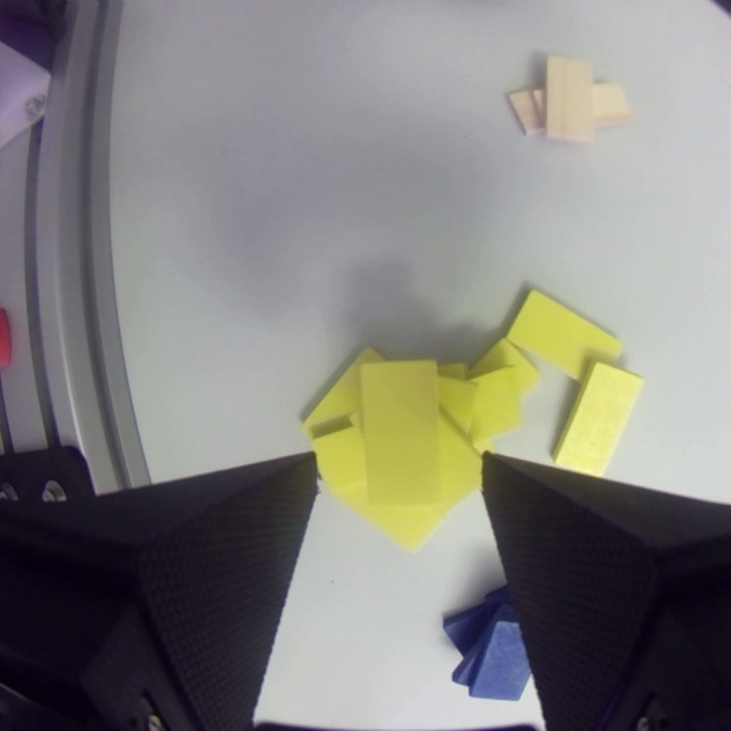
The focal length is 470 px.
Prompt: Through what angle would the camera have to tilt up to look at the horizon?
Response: 79 deg.

